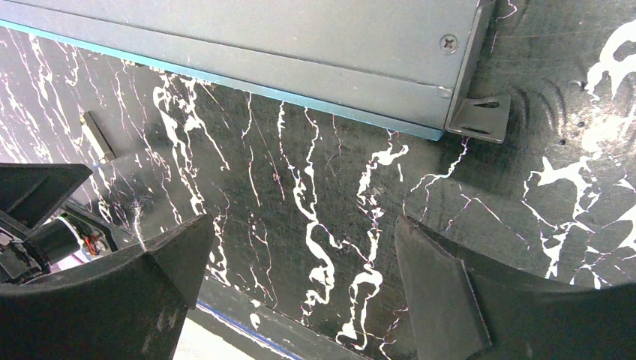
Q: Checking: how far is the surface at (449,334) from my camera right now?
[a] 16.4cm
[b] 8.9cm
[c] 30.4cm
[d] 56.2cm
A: [b] 8.9cm
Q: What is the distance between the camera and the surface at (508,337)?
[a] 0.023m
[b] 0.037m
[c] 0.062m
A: [c] 0.062m
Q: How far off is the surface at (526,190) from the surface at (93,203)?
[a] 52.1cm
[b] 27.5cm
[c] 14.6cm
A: [a] 52.1cm
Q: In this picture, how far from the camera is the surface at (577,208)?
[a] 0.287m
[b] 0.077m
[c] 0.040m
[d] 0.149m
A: [d] 0.149m
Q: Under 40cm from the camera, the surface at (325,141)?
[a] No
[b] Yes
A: [b] Yes
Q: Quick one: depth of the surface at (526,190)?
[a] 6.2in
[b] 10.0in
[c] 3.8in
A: [a] 6.2in
